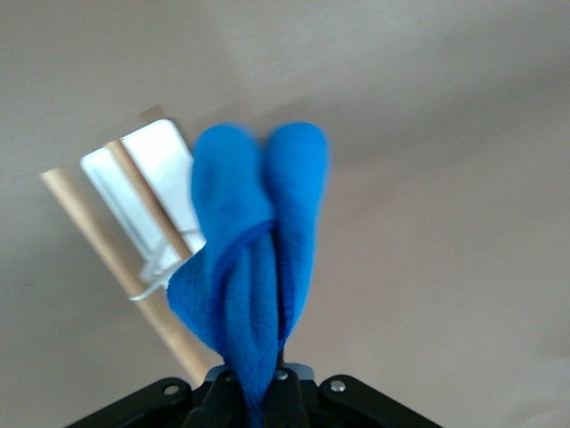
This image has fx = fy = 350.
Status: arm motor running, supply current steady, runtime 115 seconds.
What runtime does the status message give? 115 seconds
The towel at (253, 267) is how far from the camera, in m? Its depth is about 0.142 m.
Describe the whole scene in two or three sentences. A black gripper at the bottom of the view holds a folded piece of bright blue cloth. Behind it to the left are light wooden rods and a white, flat piece with rounded corners. The background is a plain, blurry greyish-beige surface.
What's the distance between the towel at (253, 267) and pixel (507, 293), in m? I get 0.513 m.
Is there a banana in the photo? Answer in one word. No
Could you estimate how far the point at (150, 164) is from the camera, in m? 0.378 m, roughly.
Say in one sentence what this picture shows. A black gripper is holding a bright blue cloth in front of some wooden rods and a white flat piece, against a plain greyish surface.
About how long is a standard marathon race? About 42 kilometres
What distance is pixel (507, 293) from the camera at, in m? 0.512 m from the camera.
